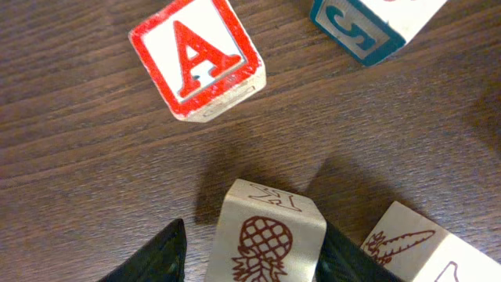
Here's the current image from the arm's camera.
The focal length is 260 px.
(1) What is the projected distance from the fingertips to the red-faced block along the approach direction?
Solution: 0.9 cm
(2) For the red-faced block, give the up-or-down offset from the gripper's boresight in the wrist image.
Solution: 6.5 cm up
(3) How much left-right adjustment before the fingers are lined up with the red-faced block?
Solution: 1.6 cm left
